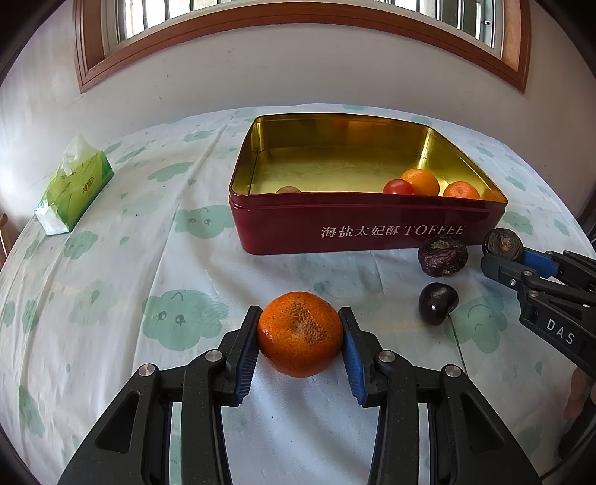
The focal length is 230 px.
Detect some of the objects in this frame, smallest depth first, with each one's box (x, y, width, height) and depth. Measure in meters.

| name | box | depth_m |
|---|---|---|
| small brown round fruit | [418, 236, 50, 41] | 0.135 |
| red cherry tomato | [383, 179, 32, 16] | 0.177 |
| red metal tin box | [229, 113, 278, 142] | 0.225 |

